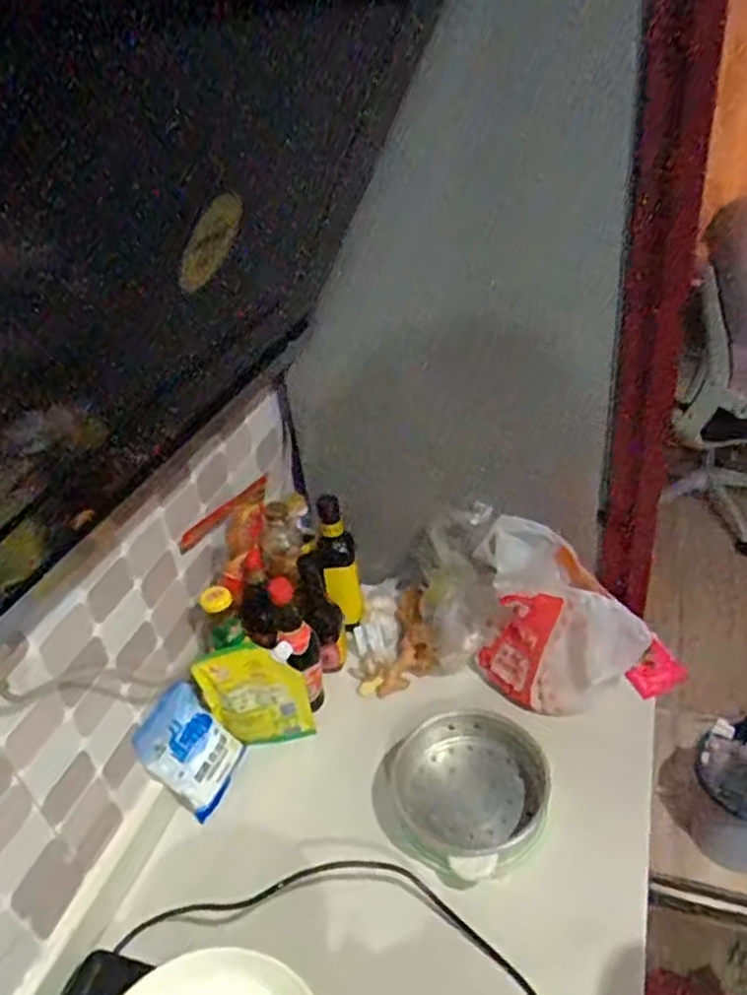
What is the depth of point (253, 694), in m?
0.94
